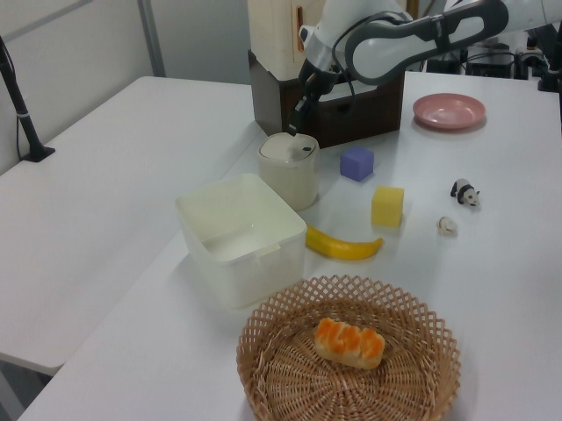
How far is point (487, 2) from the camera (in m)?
0.806
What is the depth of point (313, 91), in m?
1.059
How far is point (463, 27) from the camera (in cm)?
82.8
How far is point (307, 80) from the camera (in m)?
1.051
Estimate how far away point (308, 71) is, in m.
1.043
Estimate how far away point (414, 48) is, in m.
0.861
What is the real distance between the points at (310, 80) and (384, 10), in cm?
19.0
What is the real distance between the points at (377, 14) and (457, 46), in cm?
17.2
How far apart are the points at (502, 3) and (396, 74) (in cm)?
18.7
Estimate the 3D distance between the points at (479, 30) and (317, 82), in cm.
32.2
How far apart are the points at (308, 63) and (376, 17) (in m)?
0.166
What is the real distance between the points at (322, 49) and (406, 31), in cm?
18.6
